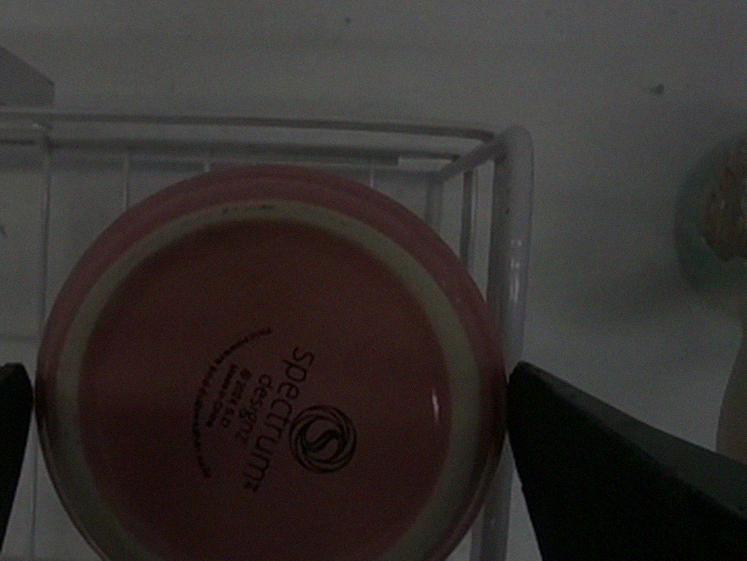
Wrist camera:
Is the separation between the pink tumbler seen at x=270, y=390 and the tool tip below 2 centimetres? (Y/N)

Y

